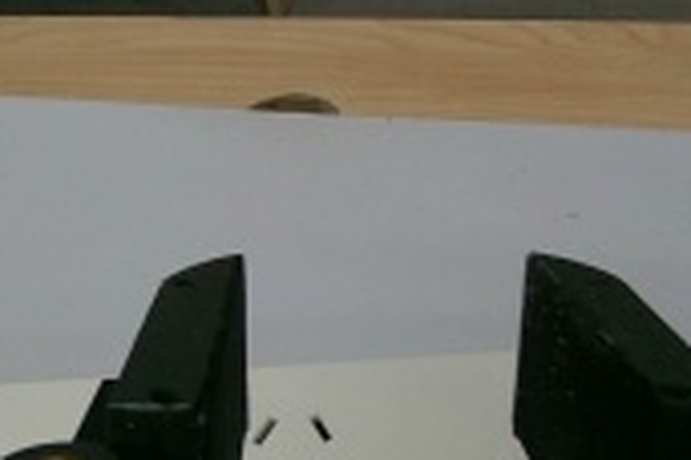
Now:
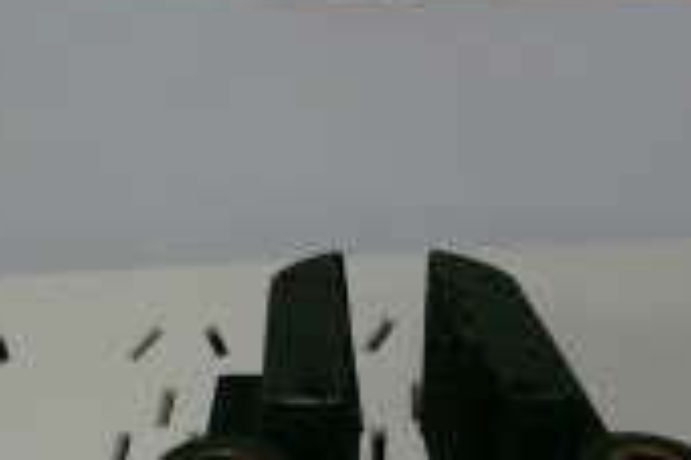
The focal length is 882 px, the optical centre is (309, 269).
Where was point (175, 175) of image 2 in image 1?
[123, 285]
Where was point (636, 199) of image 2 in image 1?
[481, 305]
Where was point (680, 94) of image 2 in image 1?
[524, 213]
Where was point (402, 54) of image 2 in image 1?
[309, 176]
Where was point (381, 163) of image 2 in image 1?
[287, 274]
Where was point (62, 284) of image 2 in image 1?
[29, 391]
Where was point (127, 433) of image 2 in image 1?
out of view
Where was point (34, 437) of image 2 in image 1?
out of view
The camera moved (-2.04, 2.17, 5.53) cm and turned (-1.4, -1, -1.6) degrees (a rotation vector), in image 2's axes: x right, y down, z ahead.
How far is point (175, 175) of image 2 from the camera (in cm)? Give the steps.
Match in image 1: (123, 285)
Lens distortion: small
Without the rotation = (123, 285) rotated by (1.4, 1, 1.6) degrees = (139, 258)
Disparity in y = 258 − 175 = 83 px
Pixels from centre = 258 − 269 = -11 px
Depth = (focal length × move down − pixels from centre × move ahead) ÷ disparity = (882 × 2.17 − (-11) × 5.53) ÷ 83 = (1913.94 − (-60.83)) ÷ 83 = 1974.77 ÷ 83 = 23.8 cm
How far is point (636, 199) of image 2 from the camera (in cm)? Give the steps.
Match in image 1: (481, 305)
Lens distortion: small
Without the rotation = (481, 305) rotated by (1.4, 1, 1.6) degrees = (496, 289)
Disparity in x = 496 − 636 = -140 px
Pixels from centre = 496 − 309 = 187 px
Depth = (focal length × move right − pixels from centre × move ahead) ÷ disparity = (882 × (-2.04) − 187 × 5.53) ÷ (-140) = (-1799.28 − 1034.11) ÷ (-140) = -2833.39 ÷ (-140) = 20.2 cm
